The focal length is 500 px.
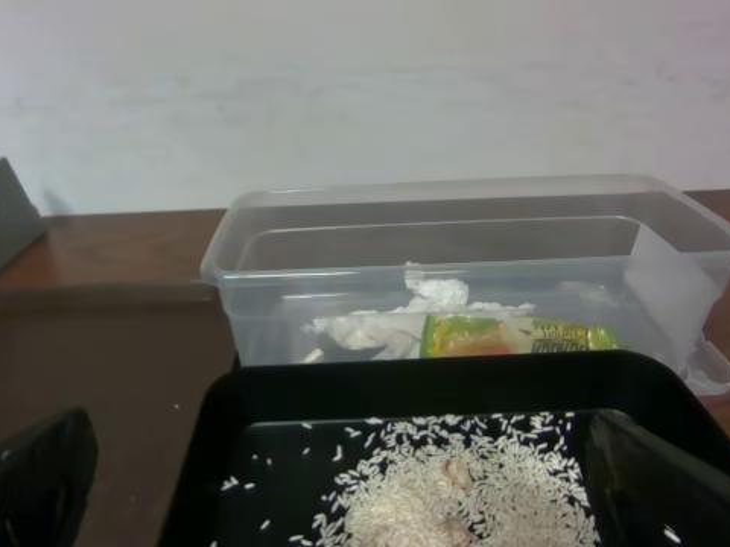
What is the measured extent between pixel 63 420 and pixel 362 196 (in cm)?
32.2

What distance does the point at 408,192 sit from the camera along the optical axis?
0.393 meters

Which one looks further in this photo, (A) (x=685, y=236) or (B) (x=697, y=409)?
(A) (x=685, y=236)

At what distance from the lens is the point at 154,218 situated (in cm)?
61.0

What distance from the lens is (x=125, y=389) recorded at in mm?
342

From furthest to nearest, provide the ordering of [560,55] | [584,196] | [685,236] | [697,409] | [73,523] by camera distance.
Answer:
[560,55] > [584,196] > [685,236] > [697,409] > [73,523]

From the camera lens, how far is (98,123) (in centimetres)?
56.1

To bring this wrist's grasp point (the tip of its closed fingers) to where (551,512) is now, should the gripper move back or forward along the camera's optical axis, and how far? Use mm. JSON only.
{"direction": "forward", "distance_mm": 163}

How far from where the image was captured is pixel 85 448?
89 mm

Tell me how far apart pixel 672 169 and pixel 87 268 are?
2.198 feet

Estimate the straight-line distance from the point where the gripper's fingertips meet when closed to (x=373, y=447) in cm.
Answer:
21.4

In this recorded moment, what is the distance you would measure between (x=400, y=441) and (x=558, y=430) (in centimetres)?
9.5

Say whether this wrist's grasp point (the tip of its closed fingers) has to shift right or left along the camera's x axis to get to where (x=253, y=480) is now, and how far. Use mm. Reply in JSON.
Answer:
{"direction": "left", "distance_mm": 57}

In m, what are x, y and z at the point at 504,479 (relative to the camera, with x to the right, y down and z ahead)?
(0.075, 0.113, 0.275)

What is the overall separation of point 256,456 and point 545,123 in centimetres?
47.4

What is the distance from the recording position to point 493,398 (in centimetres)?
31.3

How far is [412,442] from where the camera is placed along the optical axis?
0.298m

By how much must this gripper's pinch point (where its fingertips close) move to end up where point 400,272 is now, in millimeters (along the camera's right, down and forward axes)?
(26, -35, 181)

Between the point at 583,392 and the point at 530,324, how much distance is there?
0.054 meters

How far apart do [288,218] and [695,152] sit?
491 millimetres

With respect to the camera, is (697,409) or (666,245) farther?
(666,245)

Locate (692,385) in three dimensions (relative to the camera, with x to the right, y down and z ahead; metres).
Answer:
(0.212, 0.073, 0.334)

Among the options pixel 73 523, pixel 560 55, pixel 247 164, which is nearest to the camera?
pixel 73 523

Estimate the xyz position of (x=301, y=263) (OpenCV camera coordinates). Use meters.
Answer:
(-0.054, -0.008, 0.415)

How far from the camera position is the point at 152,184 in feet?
1.971

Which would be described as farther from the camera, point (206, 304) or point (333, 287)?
point (206, 304)

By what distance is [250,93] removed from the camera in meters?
0.545
